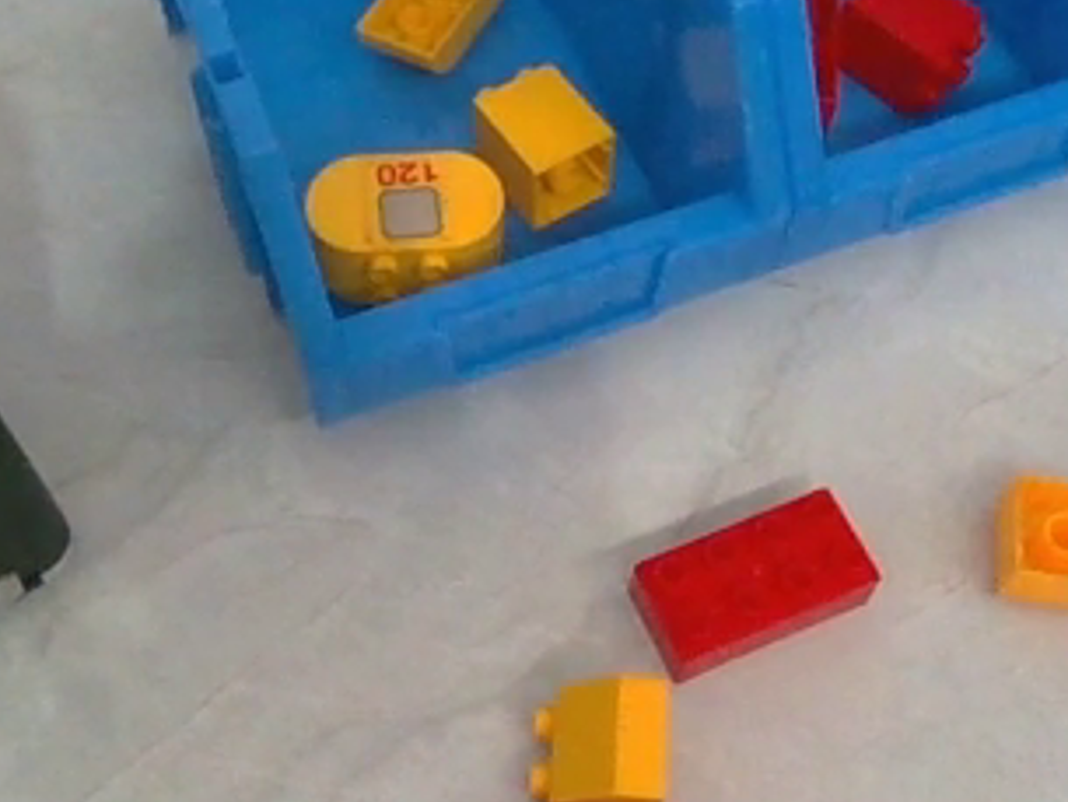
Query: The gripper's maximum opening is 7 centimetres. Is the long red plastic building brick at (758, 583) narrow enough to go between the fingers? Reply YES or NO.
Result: YES
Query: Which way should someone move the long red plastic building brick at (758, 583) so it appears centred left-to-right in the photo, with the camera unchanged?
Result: left
